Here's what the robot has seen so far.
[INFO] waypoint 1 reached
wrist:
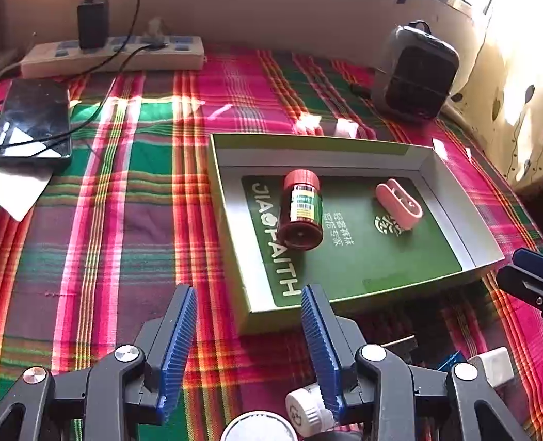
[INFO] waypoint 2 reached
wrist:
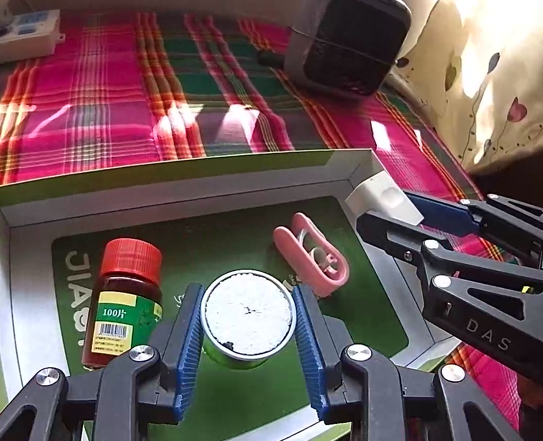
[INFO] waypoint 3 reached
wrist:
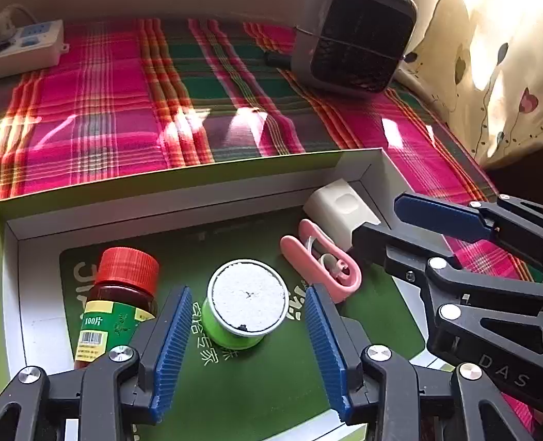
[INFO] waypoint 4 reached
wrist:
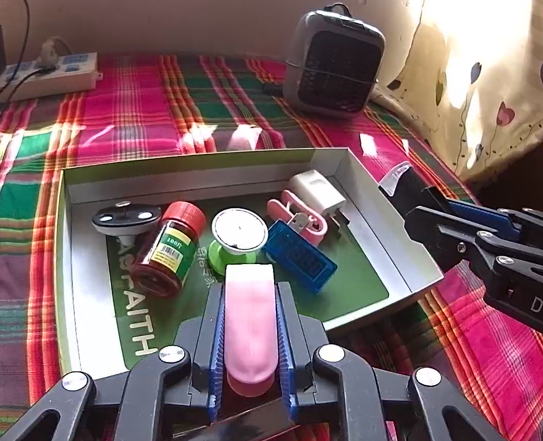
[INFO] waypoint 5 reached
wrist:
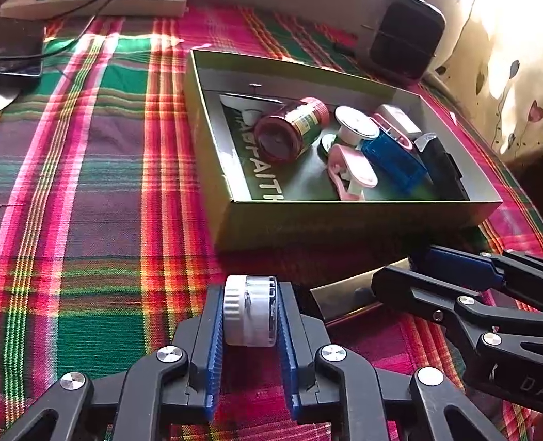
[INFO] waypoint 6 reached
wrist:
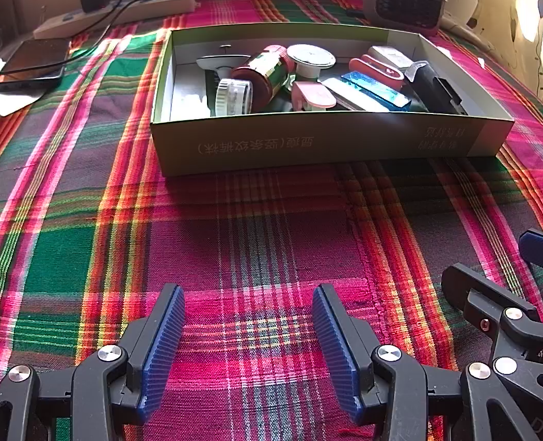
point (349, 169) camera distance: 17.7 centimetres
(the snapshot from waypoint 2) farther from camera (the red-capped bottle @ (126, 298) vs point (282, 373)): point (282, 373)
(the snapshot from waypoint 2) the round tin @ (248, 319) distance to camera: 10.2 centimetres
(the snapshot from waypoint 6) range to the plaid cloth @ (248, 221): 15.2 centimetres
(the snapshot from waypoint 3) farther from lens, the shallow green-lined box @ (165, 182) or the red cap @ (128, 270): the shallow green-lined box
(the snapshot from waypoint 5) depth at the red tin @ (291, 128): 17.6 centimetres
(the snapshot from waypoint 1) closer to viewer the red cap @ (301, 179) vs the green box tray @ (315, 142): the red cap
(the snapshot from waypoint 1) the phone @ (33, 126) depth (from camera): 21.8 centimetres
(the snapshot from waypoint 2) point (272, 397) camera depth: 13.8 centimetres
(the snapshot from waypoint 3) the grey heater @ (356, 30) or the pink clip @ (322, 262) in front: the pink clip
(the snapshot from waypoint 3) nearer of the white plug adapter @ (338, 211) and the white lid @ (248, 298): the white lid
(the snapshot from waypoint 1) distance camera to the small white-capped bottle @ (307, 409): 13.5 centimetres
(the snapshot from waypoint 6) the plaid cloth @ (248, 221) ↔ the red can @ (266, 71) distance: 9.9 centimetres
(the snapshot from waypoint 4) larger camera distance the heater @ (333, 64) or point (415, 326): the heater @ (333, 64)
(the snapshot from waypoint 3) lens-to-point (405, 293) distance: 19.2 centimetres
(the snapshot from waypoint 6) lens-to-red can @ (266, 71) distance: 18.4 centimetres
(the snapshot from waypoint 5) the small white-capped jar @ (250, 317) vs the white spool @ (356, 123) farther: the white spool
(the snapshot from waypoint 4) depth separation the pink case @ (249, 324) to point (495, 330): 12.7 centimetres
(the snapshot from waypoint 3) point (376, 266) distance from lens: 19.8 centimetres
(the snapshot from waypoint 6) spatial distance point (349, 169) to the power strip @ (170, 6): 37.0 centimetres
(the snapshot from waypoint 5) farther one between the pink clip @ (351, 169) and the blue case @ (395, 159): the blue case
